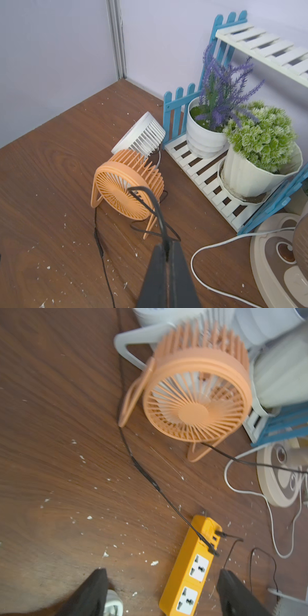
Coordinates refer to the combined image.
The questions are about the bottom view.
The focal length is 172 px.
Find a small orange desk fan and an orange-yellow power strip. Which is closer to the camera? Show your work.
Small orange desk fan: pixel (194, 401), depth ≈ 20.6 cm
Orange-yellow power strip: pixel (190, 570), depth ≈ 27.7 cm
Compare the depths: 20.6 < 27.7
Closer to the camera: small orange desk fan
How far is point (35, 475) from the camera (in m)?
0.199
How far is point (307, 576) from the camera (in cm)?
54.6
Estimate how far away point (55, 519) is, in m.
0.208
